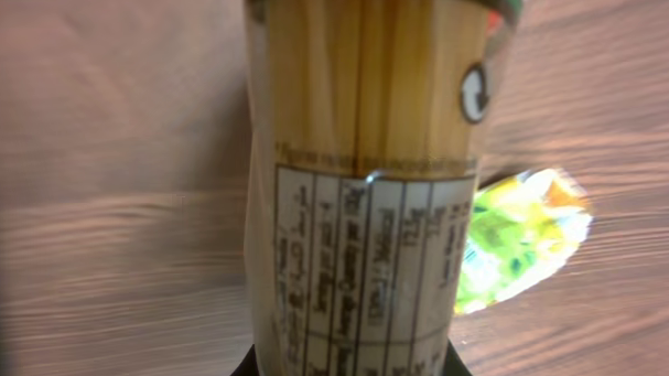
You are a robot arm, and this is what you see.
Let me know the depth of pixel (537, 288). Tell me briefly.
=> About 29.8 cm.
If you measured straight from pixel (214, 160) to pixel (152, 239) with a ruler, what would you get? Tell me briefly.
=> They're about 7.5 cm apart.
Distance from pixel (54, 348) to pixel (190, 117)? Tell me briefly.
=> Around 20.3 cm, point to point.
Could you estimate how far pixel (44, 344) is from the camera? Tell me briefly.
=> I'd estimate 26.9 cm.
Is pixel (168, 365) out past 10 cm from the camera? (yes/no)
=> yes
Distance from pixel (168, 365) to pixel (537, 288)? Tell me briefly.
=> My estimate is 30.8 cm.
